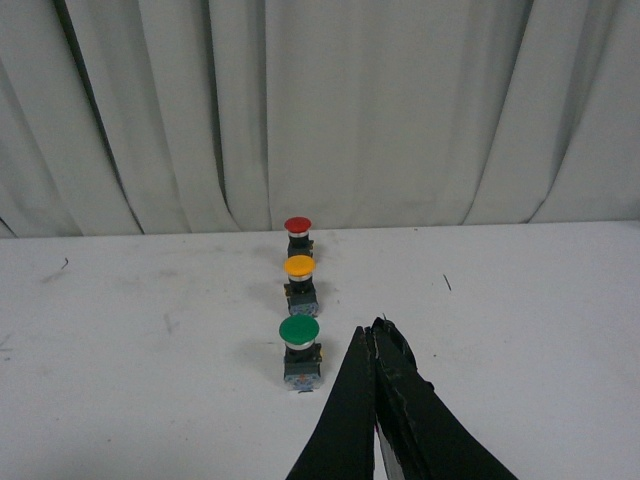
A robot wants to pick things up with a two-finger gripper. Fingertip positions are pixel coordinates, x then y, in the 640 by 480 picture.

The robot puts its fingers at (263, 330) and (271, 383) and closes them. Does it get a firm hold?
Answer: No

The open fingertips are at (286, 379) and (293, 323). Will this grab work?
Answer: Yes

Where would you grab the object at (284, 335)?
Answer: [[271, 349], [330, 349]]

